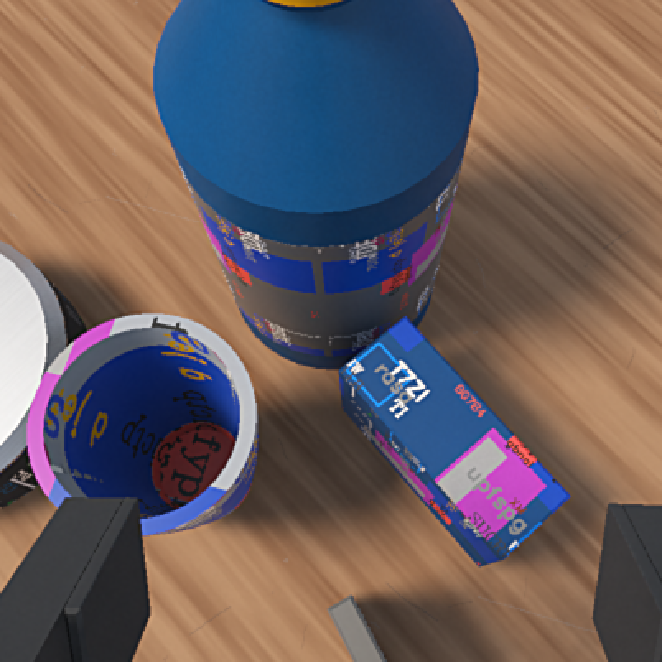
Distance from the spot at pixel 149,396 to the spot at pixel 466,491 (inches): 3.6
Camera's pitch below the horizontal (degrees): 71
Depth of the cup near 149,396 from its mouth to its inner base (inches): 2.7
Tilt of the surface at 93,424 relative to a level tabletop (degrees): 83
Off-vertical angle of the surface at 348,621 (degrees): 89
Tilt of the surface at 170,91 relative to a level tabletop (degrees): 56
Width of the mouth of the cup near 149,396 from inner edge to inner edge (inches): 1.7
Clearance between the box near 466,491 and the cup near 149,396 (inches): 1.0
